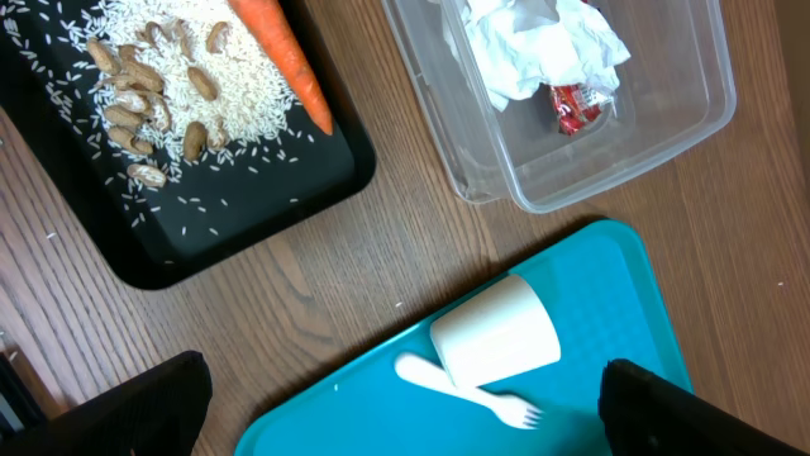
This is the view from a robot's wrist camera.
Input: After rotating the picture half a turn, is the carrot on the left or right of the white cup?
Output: right
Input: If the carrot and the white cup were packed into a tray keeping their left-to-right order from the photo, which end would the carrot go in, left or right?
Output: left
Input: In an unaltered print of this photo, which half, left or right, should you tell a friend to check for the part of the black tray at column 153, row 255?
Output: left
